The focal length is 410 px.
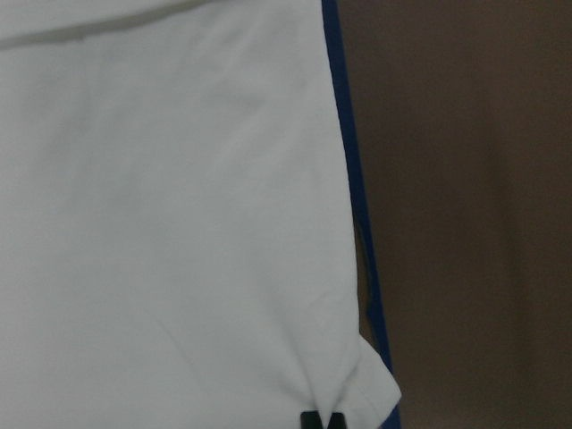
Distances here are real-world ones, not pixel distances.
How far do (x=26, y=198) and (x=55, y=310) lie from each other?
2.52 inches

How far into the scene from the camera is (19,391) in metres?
0.227

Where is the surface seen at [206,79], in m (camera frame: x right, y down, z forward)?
(-0.043, -0.072, 0.222)

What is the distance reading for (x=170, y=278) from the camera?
22.1 centimetres

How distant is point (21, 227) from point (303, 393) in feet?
0.579

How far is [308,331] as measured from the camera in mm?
183

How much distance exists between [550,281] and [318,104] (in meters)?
0.153

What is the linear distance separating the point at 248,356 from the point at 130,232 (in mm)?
93

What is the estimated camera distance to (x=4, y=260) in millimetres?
230

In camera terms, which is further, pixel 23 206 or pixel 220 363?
pixel 23 206

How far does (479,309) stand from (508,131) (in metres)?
0.095

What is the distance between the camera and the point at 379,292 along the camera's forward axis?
222 millimetres

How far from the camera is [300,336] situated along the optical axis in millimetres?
184

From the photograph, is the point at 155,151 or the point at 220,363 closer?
the point at 220,363

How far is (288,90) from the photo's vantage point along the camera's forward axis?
22.0cm

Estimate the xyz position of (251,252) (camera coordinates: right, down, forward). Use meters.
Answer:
(-0.018, 0.020, 0.211)

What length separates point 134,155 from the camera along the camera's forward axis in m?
0.226

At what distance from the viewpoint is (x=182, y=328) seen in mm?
215

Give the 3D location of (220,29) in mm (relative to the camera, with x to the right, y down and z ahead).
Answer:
(-36, -98, 220)

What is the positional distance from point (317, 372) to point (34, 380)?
16.6 centimetres

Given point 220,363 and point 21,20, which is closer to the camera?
point 220,363
